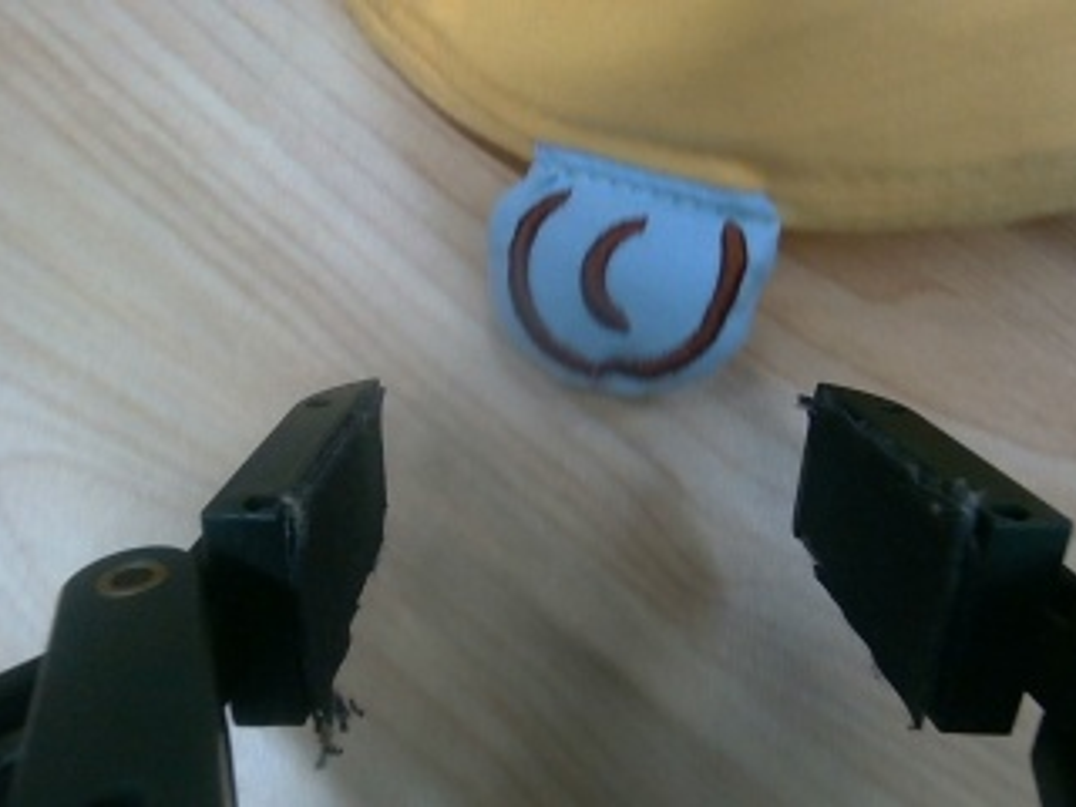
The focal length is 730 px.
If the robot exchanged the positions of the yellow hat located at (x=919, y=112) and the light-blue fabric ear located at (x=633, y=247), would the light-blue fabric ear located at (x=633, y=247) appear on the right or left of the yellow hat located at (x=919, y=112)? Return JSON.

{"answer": "right"}

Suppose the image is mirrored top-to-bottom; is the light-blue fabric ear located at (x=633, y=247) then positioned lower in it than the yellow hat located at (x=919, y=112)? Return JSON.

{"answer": "no"}

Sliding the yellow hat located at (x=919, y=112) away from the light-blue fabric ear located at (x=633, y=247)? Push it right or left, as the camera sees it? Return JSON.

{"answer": "right"}

